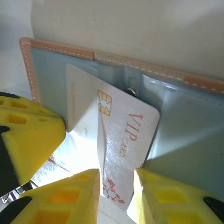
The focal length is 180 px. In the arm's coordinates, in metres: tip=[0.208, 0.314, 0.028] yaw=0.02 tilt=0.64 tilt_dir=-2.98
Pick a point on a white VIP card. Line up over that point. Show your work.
White VIP card: pixel (122, 123)
Where the gripper would land: (127, 166)
Offset right in the image ≈ -0.003 m
Offset up in the image ≈ 0.027 m
Image right, in the arm's axes = (cos(yaw), sin(yaw)) = (cos(0.02), sin(0.02)) = (1.000, 0.020)
Image up, in the arm's axes = (-sin(yaw), cos(yaw)) = (-0.020, 1.000)
Move = offset right × image right + offset up × image up = -0.003 × (1.000, 0.020) + 0.027 × (-0.020, 1.000) = (-0.004, 0.027) m
Target = tip + move = (0.208, 0.314) + (-0.004, 0.027) = (0.204, 0.341) m
Length of the move = √((-0.004)² + 0.027²) = 0.027 m
Already lined up (within 0.02 m)? 0.027 ≥ 0.02, so no
